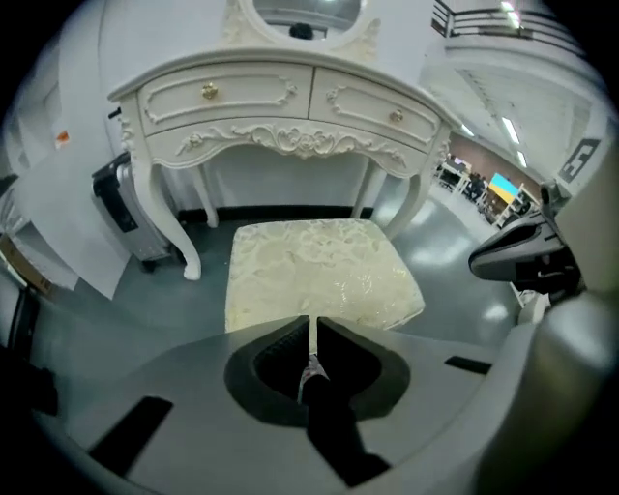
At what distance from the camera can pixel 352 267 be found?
0.25 m

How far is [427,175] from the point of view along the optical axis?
404 mm

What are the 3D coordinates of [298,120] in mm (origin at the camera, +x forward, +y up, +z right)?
(263, 278, -29)

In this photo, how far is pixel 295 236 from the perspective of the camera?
278 mm

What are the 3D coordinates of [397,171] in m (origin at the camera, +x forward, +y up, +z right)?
(0.370, 0.222, 0.257)

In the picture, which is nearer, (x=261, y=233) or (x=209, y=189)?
(x=261, y=233)

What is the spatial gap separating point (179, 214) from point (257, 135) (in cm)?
79.9

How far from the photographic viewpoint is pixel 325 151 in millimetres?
322

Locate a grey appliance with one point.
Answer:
(120,209)

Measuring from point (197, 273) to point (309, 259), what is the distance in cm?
60.9

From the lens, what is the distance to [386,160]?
347 mm

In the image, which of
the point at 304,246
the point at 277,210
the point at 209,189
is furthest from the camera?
the point at 277,210

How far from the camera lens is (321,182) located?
0.82 meters

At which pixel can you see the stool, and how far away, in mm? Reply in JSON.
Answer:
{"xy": [319, 272], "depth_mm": 236}

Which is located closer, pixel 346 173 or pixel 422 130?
pixel 422 130

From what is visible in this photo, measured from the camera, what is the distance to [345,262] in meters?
0.25

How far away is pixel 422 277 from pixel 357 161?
0.82 meters

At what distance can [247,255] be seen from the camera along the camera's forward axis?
0.787 ft

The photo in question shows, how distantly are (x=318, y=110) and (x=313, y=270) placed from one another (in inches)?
13.34
